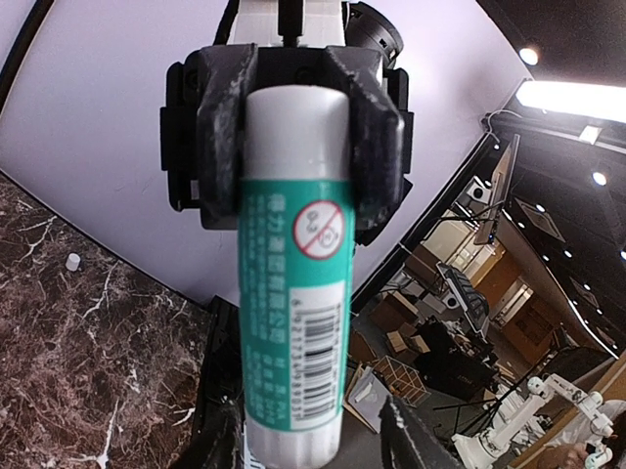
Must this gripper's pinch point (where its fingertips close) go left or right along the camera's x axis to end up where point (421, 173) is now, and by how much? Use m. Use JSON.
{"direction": "right", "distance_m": 0.255}

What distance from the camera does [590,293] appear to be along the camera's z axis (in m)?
3.902

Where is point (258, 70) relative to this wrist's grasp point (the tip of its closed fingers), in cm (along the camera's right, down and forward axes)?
(-1.9, -11.3, 1.7)

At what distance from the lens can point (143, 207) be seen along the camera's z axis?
0.668m

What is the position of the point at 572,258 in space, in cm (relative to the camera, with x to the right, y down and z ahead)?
(412.5, 34.8, 402.9)

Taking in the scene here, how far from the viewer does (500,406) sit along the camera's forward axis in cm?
255.9

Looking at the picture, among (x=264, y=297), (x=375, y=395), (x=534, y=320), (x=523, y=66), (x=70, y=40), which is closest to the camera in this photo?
(x=264, y=297)

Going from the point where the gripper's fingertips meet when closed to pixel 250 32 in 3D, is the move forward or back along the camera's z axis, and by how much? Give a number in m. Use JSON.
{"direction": "forward", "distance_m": 0.034}

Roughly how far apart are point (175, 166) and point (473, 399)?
435.6cm

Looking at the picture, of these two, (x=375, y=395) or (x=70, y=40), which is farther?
(x=375, y=395)

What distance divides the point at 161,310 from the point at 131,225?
21.2cm

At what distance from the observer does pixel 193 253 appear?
0.721 metres

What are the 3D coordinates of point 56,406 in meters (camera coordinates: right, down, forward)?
(-0.310, 0.213, 0.300)

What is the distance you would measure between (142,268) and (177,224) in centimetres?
14.6

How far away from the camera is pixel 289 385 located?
6.0cm

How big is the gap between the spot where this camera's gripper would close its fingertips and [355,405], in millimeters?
733

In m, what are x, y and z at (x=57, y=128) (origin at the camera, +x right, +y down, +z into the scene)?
(-0.545, -0.236, 0.574)

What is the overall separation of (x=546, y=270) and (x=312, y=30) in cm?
609.8

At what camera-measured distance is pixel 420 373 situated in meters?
3.211

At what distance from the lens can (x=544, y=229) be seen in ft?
14.876

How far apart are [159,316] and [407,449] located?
1.995ft

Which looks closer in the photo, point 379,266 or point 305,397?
point 305,397

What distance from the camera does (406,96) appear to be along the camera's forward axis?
0.431 feet

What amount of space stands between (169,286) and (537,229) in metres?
5.672

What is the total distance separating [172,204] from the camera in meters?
0.138

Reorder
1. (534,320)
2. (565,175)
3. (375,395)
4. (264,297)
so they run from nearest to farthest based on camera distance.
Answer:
(264,297) < (375,395) < (565,175) < (534,320)

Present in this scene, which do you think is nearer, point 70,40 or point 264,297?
point 264,297
